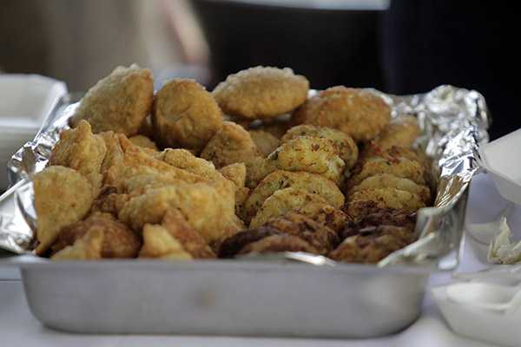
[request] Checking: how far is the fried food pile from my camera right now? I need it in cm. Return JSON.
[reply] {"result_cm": 96.1}
